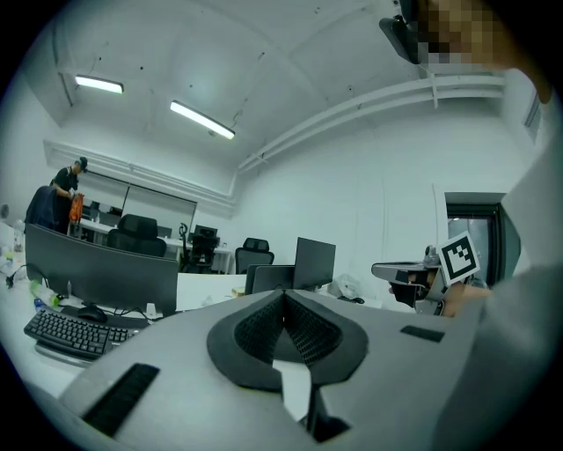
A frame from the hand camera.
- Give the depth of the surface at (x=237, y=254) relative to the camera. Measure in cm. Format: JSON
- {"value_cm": 166.7}
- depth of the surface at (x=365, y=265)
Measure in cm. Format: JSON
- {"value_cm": 120.1}
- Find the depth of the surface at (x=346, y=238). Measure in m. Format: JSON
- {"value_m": 1.418}
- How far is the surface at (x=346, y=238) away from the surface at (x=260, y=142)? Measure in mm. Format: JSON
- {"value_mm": 2725}
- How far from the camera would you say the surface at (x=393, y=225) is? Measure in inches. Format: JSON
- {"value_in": 42.8}
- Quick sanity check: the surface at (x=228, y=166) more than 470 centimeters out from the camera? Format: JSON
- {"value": false}
